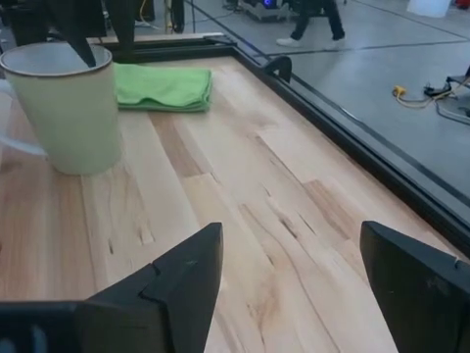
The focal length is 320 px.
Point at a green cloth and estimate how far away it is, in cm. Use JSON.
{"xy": [155, 88], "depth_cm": 50.8}
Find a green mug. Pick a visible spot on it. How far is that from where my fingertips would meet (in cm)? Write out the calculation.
Where the fingertips would meet: pixel (292, 232), depth ≈ 10.9 cm
Green mug: pixel (63, 89), depth ≈ 28.4 cm
Forward = object depth - fingertip depth = 28.4 - 10.9 = 17.5 cm
Right of the fingertips ≈ -18.9 cm
Down from the fingertips ≈ -9.8 cm
Total distance = sqrt(forward^2 + right^2 + down^2) = sqrt(17.5^2 + (-18.9)^2 + (-9.8)^2) = 27.6 cm
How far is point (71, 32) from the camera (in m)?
0.301
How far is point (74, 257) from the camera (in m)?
0.271
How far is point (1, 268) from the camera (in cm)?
25.6
